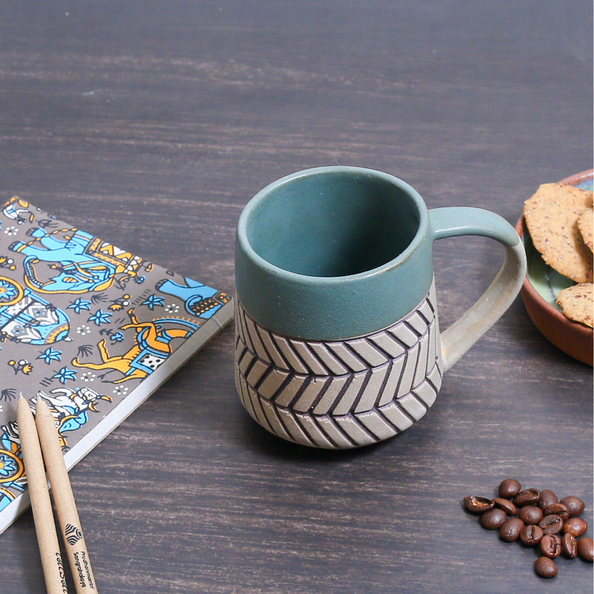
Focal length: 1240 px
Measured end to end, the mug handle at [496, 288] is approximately 0.069 m.
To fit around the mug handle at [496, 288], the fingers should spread 0.041 m.
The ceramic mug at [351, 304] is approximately 0.100 m in width.
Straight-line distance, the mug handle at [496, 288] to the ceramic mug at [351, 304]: 0.087 m.
